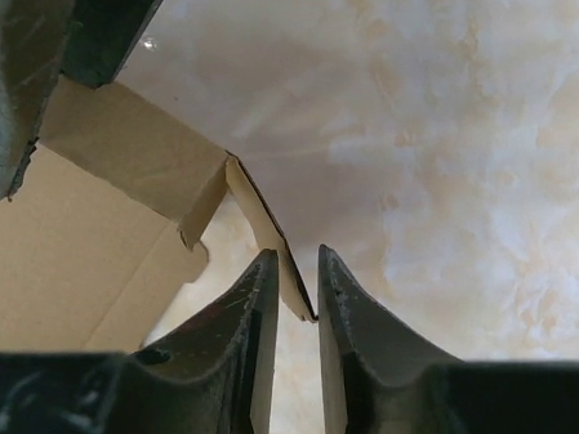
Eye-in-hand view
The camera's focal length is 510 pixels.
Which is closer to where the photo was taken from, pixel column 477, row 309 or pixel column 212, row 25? pixel column 212, row 25
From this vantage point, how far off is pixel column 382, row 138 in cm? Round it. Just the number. 21
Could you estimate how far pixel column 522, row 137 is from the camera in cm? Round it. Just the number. 21
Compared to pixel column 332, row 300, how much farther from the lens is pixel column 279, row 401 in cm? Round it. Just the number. 14
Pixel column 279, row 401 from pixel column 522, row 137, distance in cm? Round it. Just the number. 16
